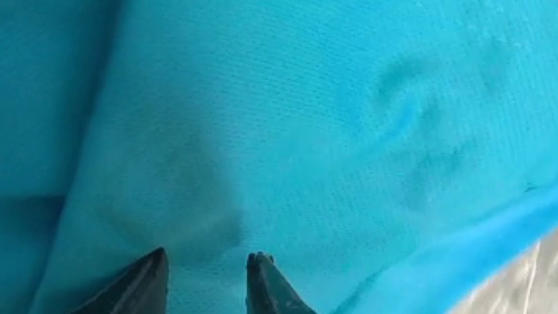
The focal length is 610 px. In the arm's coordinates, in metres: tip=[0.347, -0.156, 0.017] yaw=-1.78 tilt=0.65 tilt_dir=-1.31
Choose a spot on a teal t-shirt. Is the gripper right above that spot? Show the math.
Teal t-shirt: at (354, 96)
Spot straight below the gripper: (176, 239)
Gap right in the image ≈ 0.056 m
Gap up in the image ≈ 0.027 m
Image right, in the arm's axes = (cos(yaw), sin(yaw)) = (cos(-1.78), sin(-1.78)) = (-0.208, -0.978)
Image up, in the arm's axes = (-sin(yaw), cos(yaw)) = (0.978, -0.208)
Move = gap right * image right + gap up * image up = 0.056 * (-0.208, -0.978) + 0.027 * (0.978, -0.208) = (0.015, -0.060) m
Goal = tip + move = (0.347, -0.156) + (0.015, -0.060) = (0.362, -0.216) m
Length of the move = sqrt(0.015^2 + (-0.060)^2) = 0.062 m
Lined up (within 0.02 m)? 0.062 >= 0.02, so no
